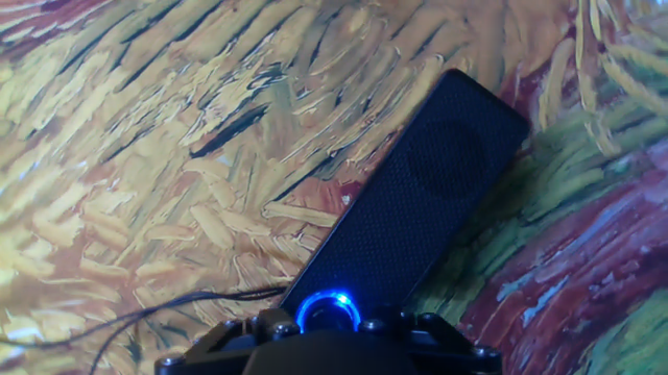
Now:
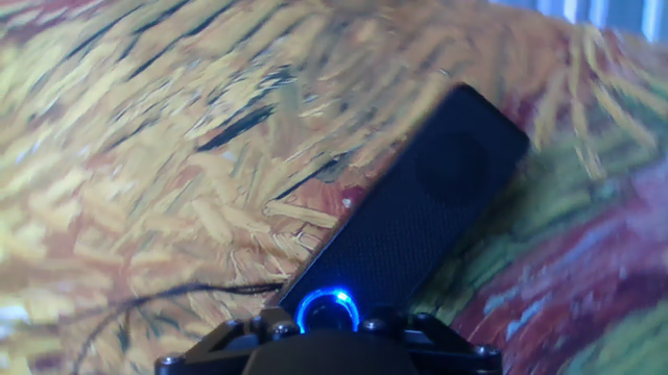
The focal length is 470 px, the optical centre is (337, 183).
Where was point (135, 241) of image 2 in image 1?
[138, 252]
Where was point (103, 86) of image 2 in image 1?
[96, 100]
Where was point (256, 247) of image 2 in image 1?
[257, 251]
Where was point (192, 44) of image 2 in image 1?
[182, 48]
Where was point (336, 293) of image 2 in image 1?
[335, 295]
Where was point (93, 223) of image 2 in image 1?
[96, 237]
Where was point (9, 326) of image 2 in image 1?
[24, 345]
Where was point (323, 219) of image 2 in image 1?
[322, 218]
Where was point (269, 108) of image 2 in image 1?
[262, 108]
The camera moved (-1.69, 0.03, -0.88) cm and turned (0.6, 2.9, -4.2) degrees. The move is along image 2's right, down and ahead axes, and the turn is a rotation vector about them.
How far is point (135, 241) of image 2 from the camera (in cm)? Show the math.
Match in image 1: (138, 252)
Lens distortion: small
Without the rotation = (138, 252) rotated by (-0.6, -2.9, 4.2) degrees = (104, 243)
Parallax in x = 104 − 135 = -31 px
Pixels from centre = 104 − 337 = -233 px
Depth = (focal length × move right − pixels from centre × move ahead) ÷ parallax = (470 × (-1.69) − (-233) × (-0.88)) ÷ (-31) = (-794.3 − 205.04) ÷ (-31) = -999.34 ÷ (-31) = 32.2 cm
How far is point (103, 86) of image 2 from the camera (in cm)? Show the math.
Match in image 1: (96, 100)
Lens distortion: small
Without the rotation = (96, 100) rotated by (-0.6, -2.9, 4.2) degrees = (72, 84)
Parallax in x = 72 − 103 = -31 px
Pixels from centre = 72 − 337 = -265 px
Depth = (focal length × move right − pixels from centre × move ahead) ÷ parallax = (470 × (-1.69) − (-265) × (-0.88)) ÷ (-31) = (-794.3 − 233.2) ÷ (-31) = -1027.5 ÷ (-31) = 33.1 cm
